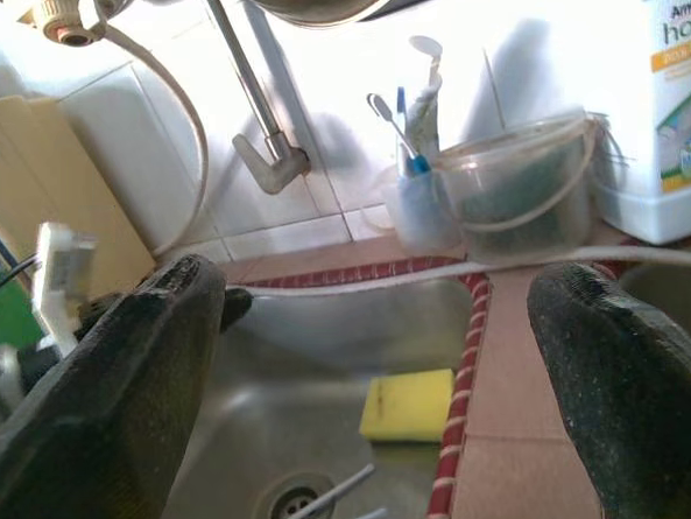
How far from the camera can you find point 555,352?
89 mm

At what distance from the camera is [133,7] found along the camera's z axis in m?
0.49

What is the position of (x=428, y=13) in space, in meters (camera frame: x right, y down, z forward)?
(0.069, -0.207, 0.393)

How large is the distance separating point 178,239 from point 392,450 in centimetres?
38.9

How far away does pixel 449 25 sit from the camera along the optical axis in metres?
0.39

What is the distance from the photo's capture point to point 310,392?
1.813ft

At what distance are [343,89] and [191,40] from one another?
175 mm

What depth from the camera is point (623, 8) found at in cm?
26.9

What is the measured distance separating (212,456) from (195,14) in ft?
1.58

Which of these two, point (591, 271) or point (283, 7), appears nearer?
point (591, 271)

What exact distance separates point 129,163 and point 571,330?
629mm

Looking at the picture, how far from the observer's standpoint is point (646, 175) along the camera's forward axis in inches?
12.10

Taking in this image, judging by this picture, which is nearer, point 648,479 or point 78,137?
point 648,479

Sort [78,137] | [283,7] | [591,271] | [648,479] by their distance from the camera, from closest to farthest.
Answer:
1. [648,479]
2. [591,271]
3. [283,7]
4. [78,137]

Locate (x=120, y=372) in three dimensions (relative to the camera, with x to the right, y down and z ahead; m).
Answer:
(-0.029, 0.015, 0.060)

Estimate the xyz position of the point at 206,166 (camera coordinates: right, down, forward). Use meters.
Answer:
(-0.157, -0.106, 0.528)

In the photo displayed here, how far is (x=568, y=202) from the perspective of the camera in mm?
331

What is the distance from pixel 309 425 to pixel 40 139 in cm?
45.3

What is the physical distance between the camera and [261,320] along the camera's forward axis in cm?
53.4

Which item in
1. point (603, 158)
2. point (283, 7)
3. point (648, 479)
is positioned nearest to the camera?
point (648, 479)

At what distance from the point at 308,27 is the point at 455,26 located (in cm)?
13.1

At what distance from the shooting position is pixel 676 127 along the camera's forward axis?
28.9 centimetres

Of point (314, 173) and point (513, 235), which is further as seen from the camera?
point (314, 173)
